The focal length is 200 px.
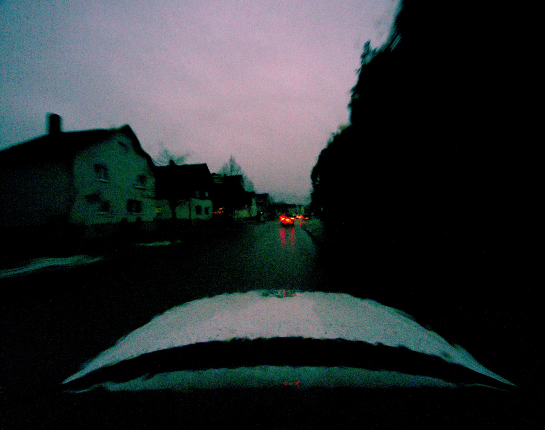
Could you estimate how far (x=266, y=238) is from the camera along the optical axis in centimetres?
1291

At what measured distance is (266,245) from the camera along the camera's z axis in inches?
388

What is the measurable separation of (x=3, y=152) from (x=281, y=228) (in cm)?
2485

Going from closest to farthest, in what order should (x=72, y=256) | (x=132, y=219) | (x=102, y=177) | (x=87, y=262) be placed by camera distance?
(x=87, y=262), (x=72, y=256), (x=102, y=177), (x=132, y=219)

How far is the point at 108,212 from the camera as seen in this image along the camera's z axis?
57.2 ft

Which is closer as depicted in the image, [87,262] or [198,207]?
[87,262]

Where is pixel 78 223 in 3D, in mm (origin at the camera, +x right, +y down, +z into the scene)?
(-14524, 668, 14936)

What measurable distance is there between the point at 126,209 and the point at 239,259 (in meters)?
17.7

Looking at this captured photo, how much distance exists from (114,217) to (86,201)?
103 inches

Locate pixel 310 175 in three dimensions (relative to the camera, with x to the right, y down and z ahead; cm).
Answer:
(320, -352, 1898)

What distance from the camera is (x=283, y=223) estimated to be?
87.6 ft

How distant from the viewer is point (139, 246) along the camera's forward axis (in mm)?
10641

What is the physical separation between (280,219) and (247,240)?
14850 mm

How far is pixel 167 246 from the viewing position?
34.3ft

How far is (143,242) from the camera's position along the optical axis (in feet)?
39.6

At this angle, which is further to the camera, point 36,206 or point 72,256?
point 36,206

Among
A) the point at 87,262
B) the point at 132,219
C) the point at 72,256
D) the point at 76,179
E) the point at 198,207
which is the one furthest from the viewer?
the point at 198,207

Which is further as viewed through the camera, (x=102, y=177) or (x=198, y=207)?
(x=198, y=207)

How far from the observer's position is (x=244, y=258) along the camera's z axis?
702cm

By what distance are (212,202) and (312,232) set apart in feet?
91.2

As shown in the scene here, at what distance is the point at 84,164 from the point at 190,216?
16.0 meters

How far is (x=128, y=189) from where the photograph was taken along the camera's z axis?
765 inches

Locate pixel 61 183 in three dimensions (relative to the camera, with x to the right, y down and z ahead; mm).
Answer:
(-15735, -2196, 14906)
